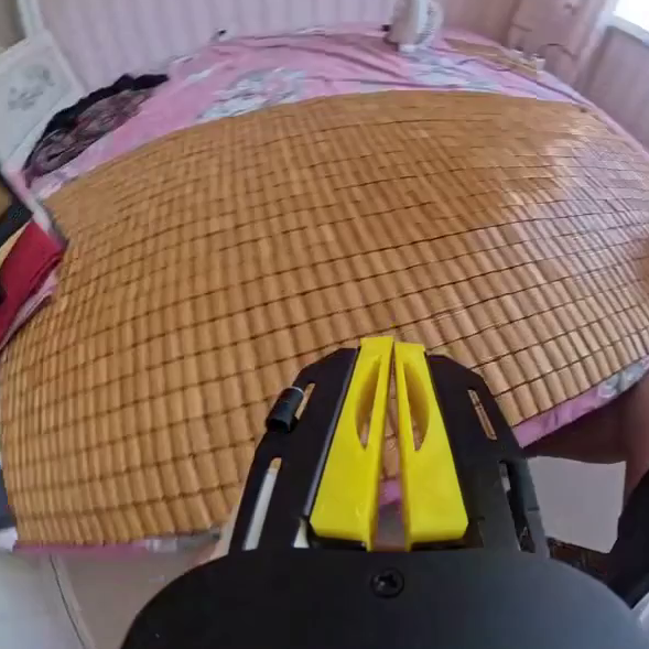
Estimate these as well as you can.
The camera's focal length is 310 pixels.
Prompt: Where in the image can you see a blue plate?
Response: I don't see a blue plate.

Prompt: Give the pixel coordinates of the woven bamboo mat.
Response: <341, 240>

Prompt: How far away does the point at <293, 87> sit from the point where this was shot? A rough figure will do.
Response: The depth is 92 cm.

